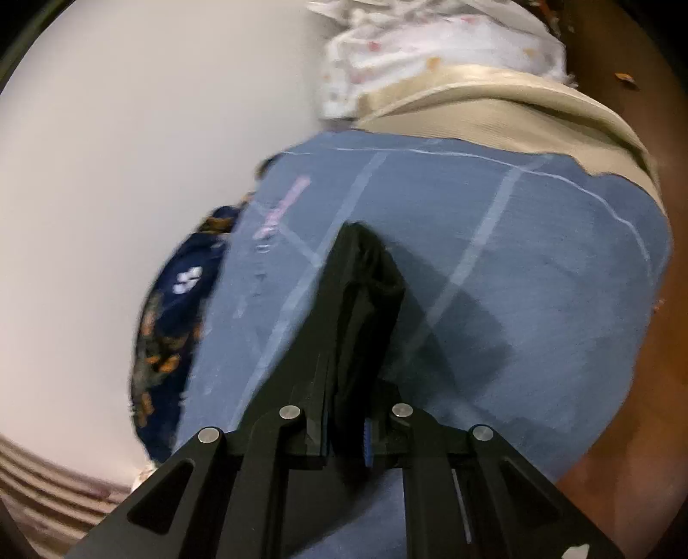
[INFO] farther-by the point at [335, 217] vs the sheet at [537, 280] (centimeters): 13.9
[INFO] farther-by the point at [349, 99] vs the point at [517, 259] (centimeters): 37.4
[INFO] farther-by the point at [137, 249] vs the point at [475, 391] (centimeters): 41.5
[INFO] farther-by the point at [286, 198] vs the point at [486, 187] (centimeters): 21.9
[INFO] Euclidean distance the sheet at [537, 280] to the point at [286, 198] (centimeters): 32.5
